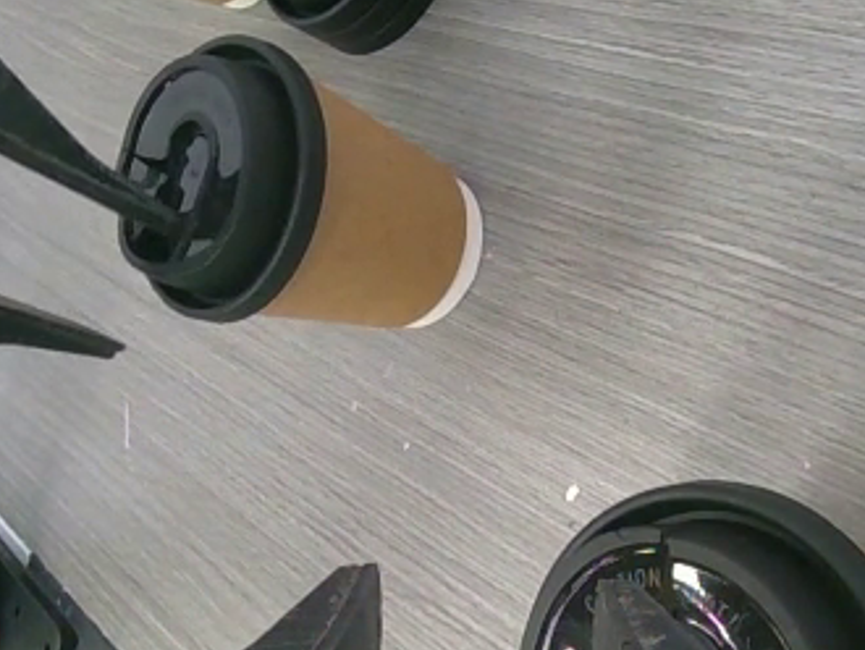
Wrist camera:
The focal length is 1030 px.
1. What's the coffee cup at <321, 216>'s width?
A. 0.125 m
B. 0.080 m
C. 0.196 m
B. 0.080 m
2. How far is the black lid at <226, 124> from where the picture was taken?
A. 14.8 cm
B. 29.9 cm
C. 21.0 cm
B. 29.9 cm
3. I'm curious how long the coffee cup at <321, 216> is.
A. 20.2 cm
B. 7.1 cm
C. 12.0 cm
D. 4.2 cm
C. 12.0 cm
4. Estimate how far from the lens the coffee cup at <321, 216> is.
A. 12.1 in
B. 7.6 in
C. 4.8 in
A. 12.1 in
